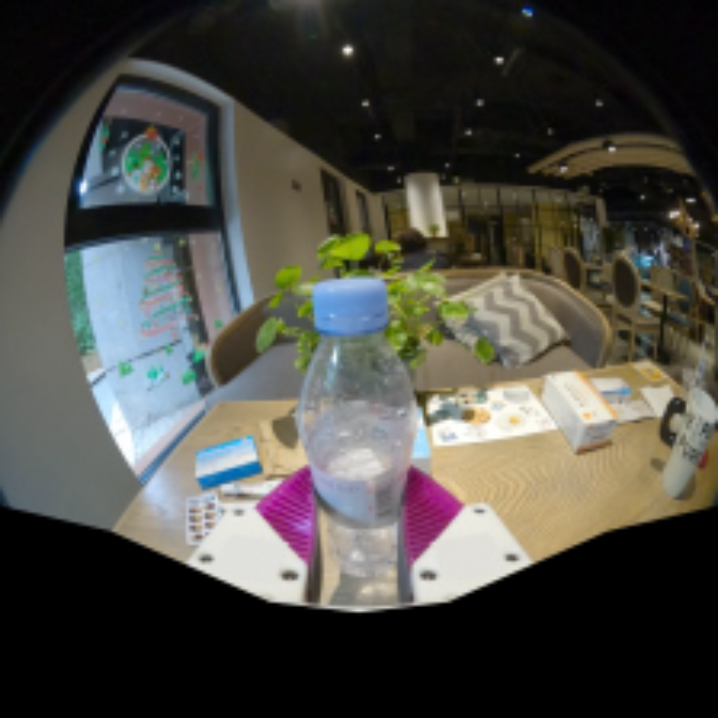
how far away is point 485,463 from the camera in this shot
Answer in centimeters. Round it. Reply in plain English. About 33 cm from the camera.
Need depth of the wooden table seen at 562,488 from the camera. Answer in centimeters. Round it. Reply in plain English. Around 25 cm.
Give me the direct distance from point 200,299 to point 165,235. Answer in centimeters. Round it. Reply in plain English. ~43 cm
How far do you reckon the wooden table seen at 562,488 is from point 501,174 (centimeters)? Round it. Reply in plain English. About 642 cm apart.
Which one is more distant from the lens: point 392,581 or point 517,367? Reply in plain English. Point 517,367 is farther.
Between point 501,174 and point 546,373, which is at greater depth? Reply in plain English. Point 501,174 is the farther one.
